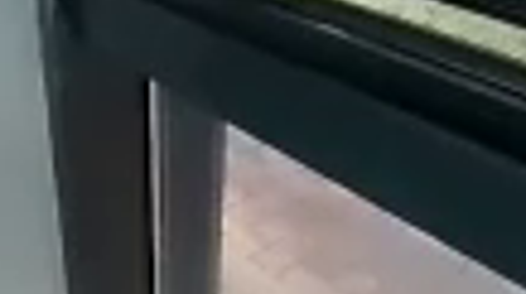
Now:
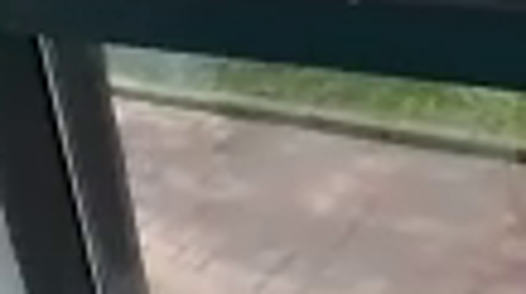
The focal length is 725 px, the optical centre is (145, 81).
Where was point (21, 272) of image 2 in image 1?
out of view
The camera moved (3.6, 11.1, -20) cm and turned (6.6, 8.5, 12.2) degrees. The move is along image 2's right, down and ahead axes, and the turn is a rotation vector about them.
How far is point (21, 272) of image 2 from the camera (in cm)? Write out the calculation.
Match in image 1: out of view, so can't triangulate
Estimated depth ≈ 90.7 cm
